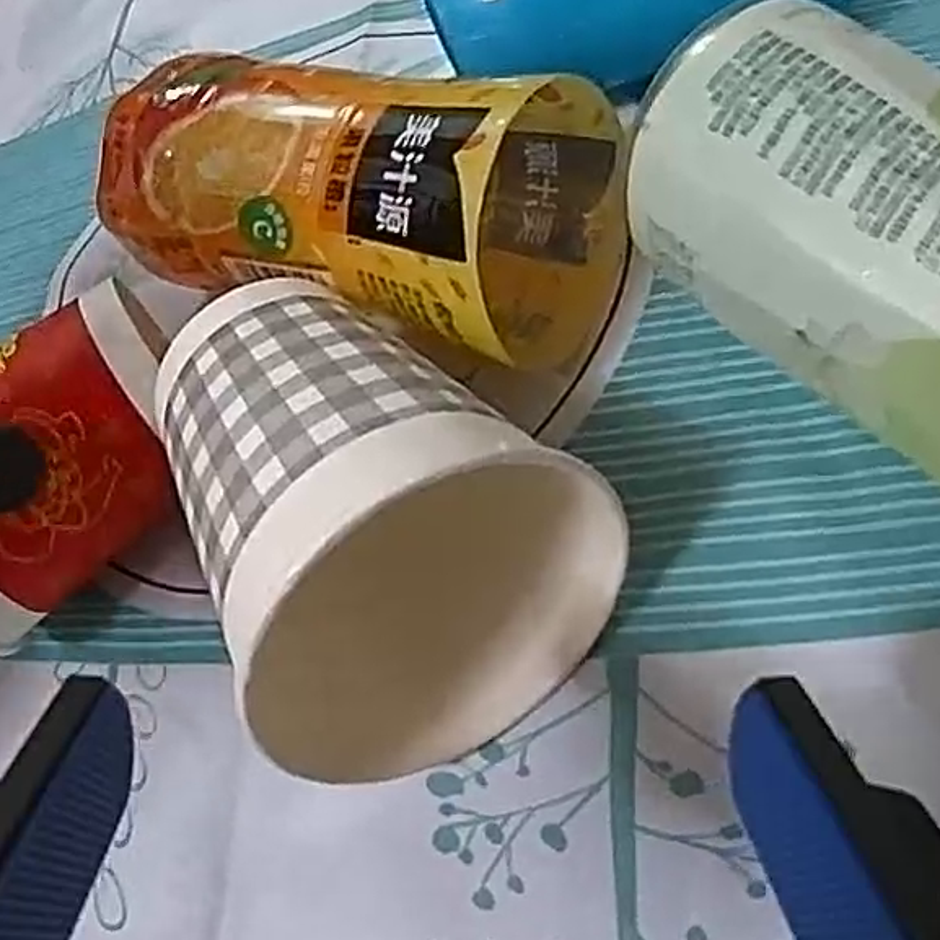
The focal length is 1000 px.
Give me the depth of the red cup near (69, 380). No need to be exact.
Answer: 21 cm.
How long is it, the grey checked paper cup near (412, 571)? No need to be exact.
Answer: 9 cm.
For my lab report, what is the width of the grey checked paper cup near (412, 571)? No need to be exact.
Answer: 6 cm.
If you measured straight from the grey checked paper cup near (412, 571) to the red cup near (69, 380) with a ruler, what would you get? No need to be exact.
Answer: 10 cm.
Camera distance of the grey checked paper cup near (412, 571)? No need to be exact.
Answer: 16 cm.
